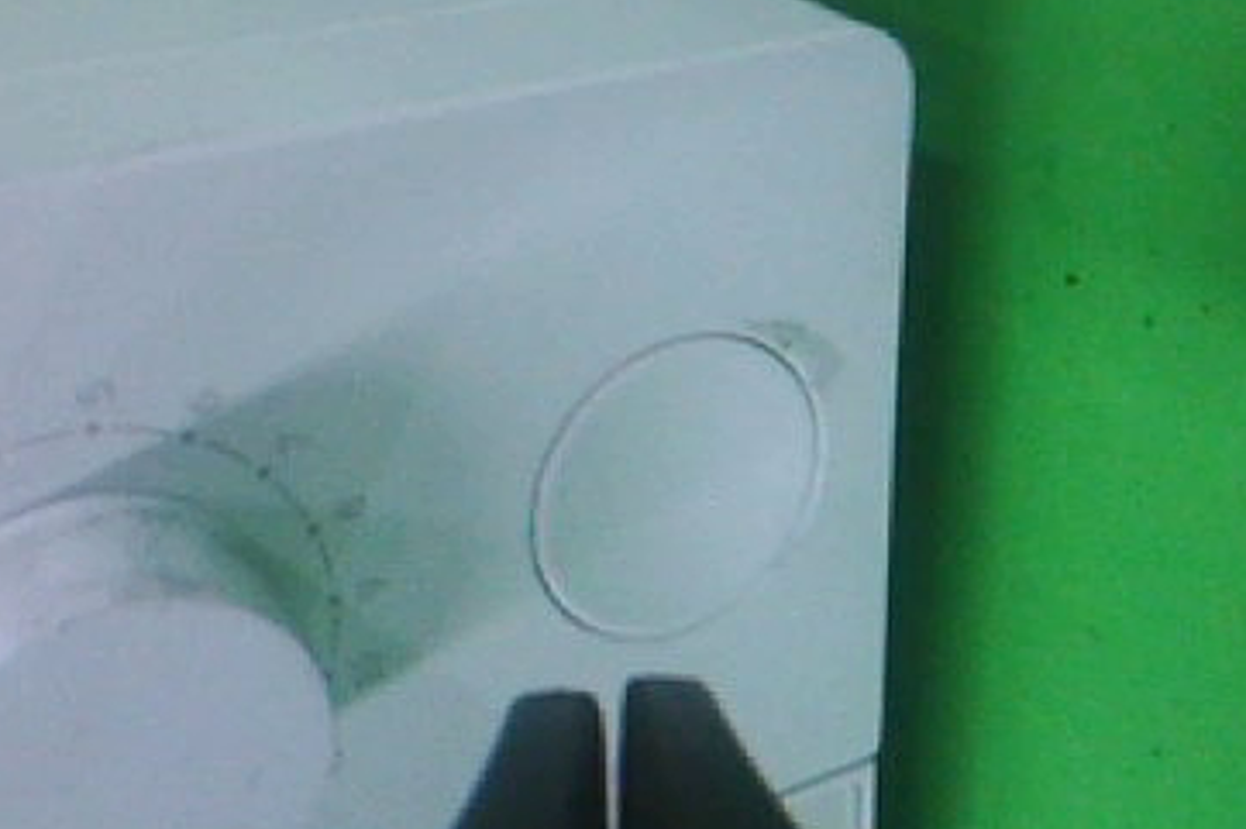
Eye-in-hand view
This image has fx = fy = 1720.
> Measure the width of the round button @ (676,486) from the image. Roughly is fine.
3 cm.
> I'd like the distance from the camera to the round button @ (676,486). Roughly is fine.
17 cm.
